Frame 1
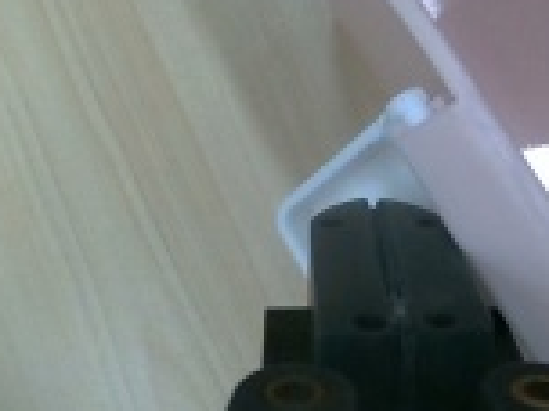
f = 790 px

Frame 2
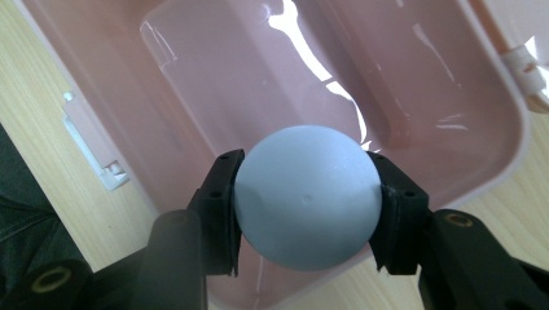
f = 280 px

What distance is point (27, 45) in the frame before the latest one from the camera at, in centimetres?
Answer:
25.1 centimeters
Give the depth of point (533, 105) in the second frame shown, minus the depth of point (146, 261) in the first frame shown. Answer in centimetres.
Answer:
-11.0 centimeters
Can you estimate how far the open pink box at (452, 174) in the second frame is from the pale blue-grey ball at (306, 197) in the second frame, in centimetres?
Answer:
10.2 centimeters
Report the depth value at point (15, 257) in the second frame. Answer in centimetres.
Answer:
33.3 centimeters
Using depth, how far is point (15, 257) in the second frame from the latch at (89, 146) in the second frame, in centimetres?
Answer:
33.6 centimeters
